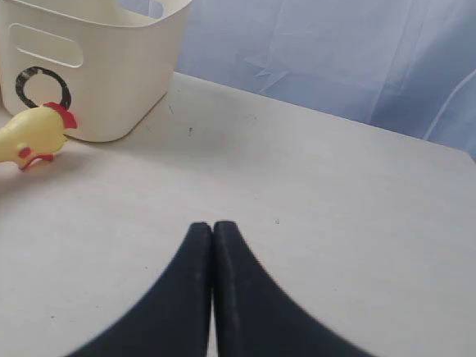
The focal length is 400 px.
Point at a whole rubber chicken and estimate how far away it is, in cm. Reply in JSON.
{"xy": [32, 135], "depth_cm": 37.8}
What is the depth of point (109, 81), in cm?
41.9
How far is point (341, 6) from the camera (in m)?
0.693
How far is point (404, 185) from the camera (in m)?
0.518
